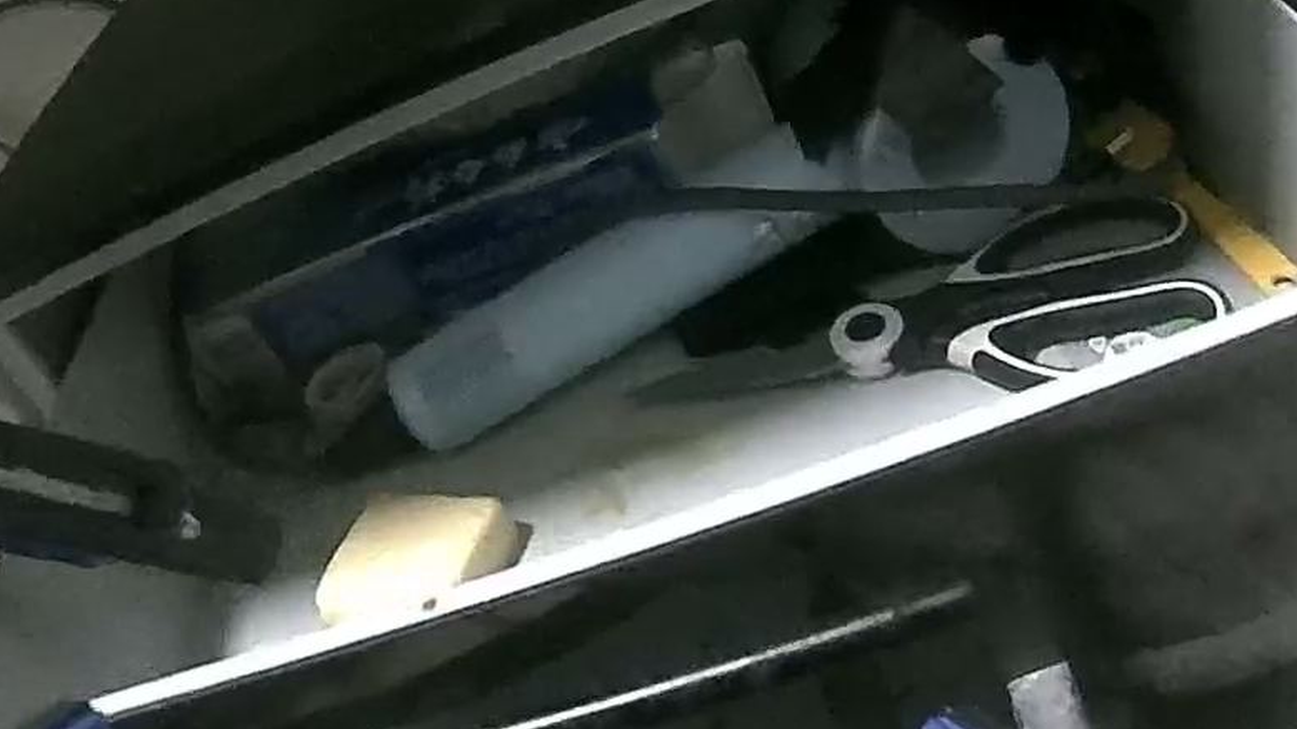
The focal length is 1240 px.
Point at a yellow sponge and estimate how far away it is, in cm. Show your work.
Pixel: (410, 551)
Edges: (328, 566), (524, 529)
Span in the image = √((524 - 328)² + (566 - 529)²) = 199 px
Physical span ≈ 6.4 cm
Depth = focal length × physical span / span in the image = 1240 × 6.4 / 199 = 39.9 cm
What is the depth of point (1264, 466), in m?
0.17
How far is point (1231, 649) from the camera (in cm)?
20.4
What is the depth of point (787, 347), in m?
0.39
